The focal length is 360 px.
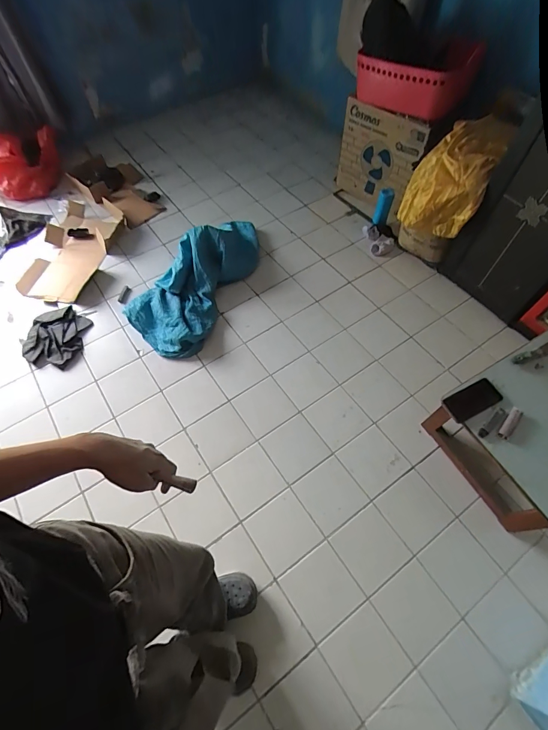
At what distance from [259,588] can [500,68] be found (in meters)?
2.051

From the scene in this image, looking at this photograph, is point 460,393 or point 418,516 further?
point 418,516

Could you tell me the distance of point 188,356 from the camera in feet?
5.046

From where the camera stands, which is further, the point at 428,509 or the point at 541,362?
the point at 428,509

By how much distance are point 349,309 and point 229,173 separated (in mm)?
1273

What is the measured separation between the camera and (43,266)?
76.85 inches

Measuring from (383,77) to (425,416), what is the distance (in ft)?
4.880

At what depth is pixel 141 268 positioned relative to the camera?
1.945m

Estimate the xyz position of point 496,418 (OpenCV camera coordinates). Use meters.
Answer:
(0.611, 0.148, 0.990)

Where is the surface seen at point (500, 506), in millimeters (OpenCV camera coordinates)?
(740, 462, 1176)

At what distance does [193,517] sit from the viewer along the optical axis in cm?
121.4

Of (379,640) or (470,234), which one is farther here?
(470,234)

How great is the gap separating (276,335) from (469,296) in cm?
89.4

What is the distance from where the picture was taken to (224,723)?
0.936 meters

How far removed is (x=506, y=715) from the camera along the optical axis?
0.960m

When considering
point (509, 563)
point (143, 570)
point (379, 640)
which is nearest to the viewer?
point (143, 570)

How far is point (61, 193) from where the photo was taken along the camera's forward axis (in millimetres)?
2116

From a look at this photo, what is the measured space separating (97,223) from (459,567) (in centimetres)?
234.0

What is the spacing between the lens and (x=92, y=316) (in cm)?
167.2

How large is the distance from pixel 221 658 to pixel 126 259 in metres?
1.797

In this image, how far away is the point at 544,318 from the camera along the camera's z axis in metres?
1.444

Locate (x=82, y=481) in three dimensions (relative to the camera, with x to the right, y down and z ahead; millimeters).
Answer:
(-672, 409, 1262)

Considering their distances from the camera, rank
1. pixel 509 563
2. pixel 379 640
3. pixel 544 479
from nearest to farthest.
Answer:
1. pixel 544 479
2. pixel 379 640
3. pixel 509 563
